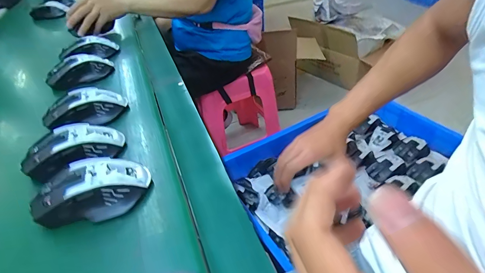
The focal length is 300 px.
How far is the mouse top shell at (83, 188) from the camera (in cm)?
31.2
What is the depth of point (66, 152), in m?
0.356
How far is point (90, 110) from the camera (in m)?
0.428
